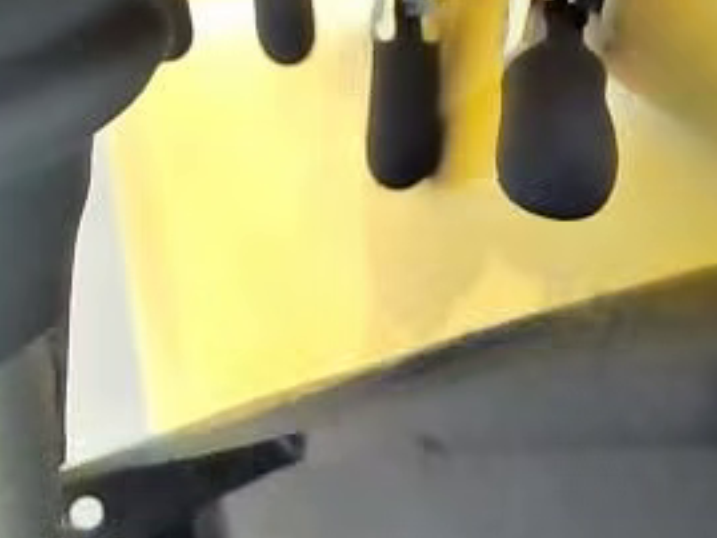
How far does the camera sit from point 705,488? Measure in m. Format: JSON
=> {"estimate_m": 0.126}
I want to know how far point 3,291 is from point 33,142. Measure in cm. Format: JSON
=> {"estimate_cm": 1.7}
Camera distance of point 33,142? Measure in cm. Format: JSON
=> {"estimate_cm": 6.0}
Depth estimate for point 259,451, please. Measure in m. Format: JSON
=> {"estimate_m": 0.175}
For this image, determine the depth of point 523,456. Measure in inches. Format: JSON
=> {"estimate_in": 5.6}
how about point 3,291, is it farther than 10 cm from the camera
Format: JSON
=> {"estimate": false}
